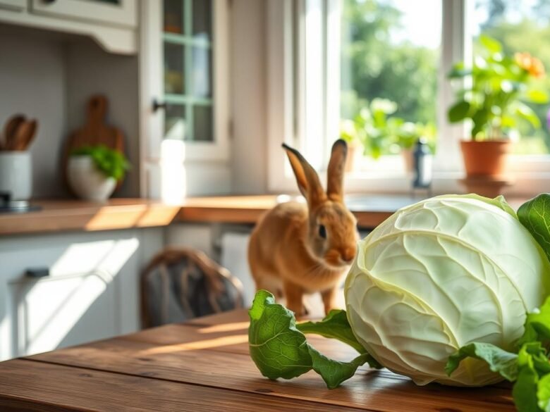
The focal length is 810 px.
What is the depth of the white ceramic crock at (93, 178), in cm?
276.2
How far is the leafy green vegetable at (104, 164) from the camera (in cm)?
276.2
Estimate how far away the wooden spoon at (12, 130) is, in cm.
247.1
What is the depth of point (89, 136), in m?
2.951
